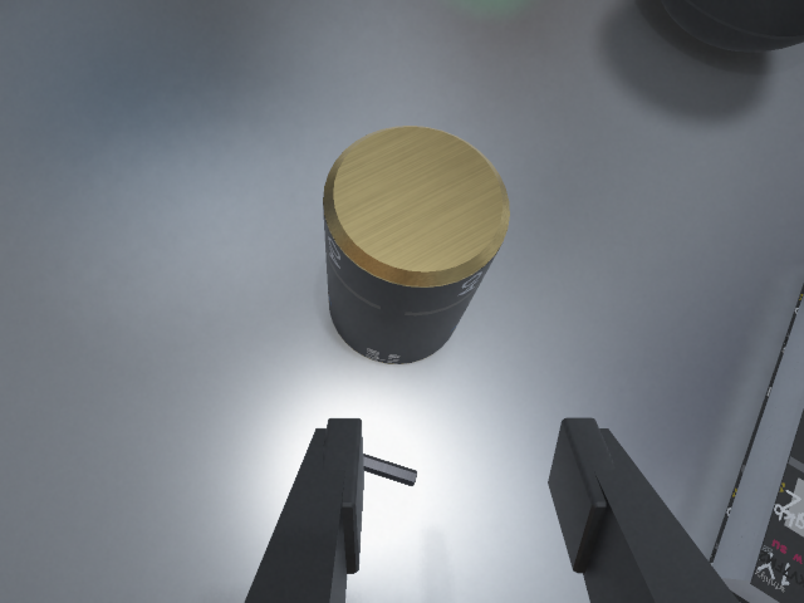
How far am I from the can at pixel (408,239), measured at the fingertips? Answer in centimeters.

11.0 centimeters

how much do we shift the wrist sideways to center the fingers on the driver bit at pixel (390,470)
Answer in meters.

left 0.016 meters

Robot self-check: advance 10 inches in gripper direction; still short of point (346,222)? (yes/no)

no

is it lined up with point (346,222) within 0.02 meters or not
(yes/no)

no

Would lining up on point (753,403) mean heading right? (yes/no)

yes

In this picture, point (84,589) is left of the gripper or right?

left

